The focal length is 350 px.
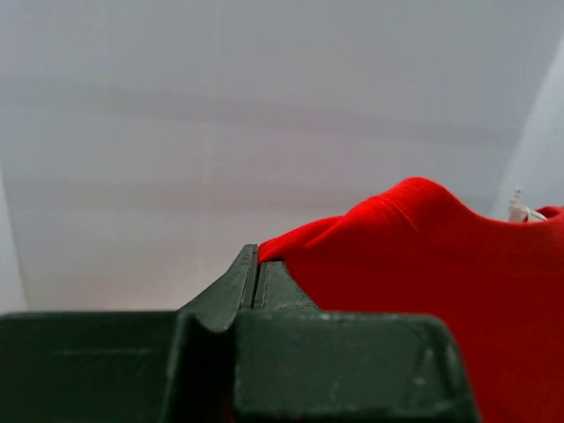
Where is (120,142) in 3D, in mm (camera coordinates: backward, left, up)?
(-688, 310, 145)

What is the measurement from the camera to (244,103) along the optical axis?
71.5 cm

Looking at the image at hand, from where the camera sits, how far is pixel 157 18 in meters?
0.620

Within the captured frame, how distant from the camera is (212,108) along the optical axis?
2.312 ft

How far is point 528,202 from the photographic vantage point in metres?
0.908

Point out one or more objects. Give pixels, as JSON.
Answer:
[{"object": "cloth", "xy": [423, 265]}]

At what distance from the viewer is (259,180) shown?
2.589ft

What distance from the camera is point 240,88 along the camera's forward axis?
701 mm

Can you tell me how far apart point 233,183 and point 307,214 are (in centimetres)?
19.9

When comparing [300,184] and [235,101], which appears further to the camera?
[300,184]

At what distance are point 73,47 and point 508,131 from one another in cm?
102.0

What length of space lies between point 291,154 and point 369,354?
76.7 cm

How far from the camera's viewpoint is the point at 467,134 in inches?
34.45

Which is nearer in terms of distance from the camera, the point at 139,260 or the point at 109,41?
the point at 109,41

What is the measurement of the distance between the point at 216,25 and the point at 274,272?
0.664 meters

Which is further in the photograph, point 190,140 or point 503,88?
point 503,88

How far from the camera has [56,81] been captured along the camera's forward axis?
24.53 inches

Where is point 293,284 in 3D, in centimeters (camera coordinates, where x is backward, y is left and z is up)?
(-9.9, -0.5, -2.0)
